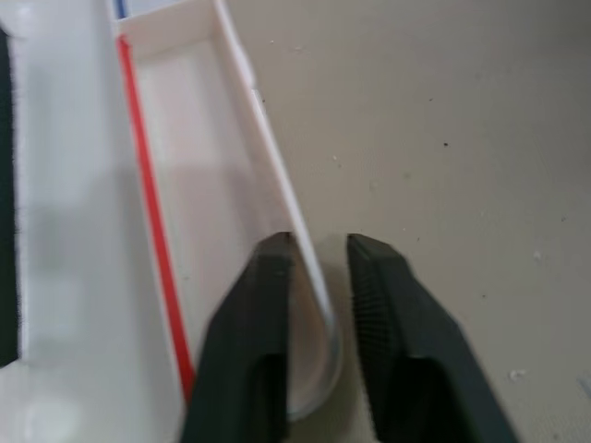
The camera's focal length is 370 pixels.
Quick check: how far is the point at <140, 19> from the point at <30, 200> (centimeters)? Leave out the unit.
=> 7.7
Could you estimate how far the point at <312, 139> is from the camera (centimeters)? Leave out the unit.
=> 12.4
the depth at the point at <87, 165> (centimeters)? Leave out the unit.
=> 13.0
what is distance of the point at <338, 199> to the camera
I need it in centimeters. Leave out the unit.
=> 11.4
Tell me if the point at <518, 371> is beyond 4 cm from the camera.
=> yes
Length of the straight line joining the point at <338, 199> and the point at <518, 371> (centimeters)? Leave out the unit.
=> 6.7
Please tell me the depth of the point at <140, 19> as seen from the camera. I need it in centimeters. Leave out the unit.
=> 13.4
